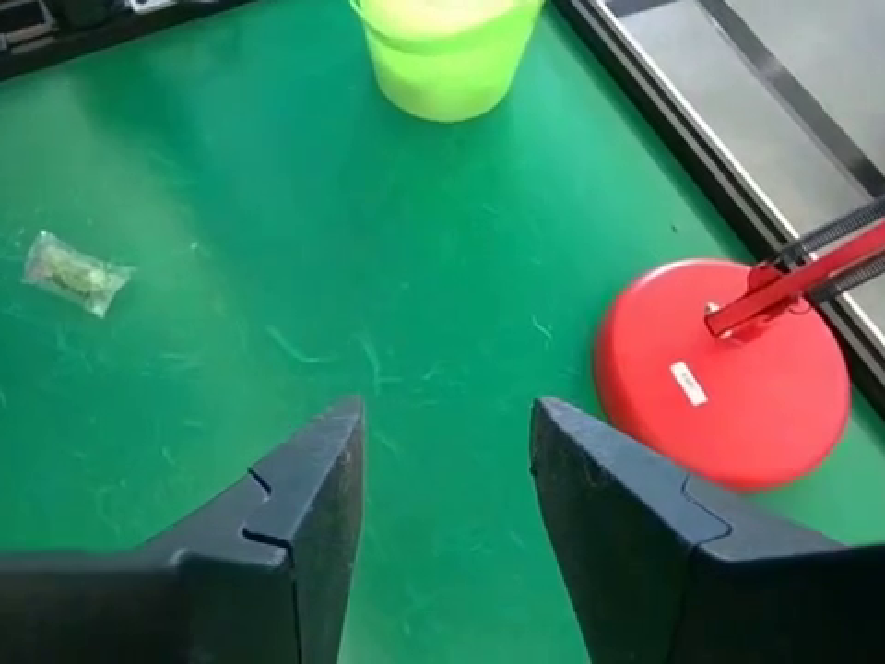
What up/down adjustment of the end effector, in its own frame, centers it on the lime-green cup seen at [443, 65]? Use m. 0.081 m up.
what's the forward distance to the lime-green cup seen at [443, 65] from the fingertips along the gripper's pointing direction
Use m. 0.335 m.
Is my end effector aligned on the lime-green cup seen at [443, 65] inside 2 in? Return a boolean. False
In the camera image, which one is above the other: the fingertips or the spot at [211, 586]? The fingertips.
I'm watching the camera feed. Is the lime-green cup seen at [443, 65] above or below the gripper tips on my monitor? Above.
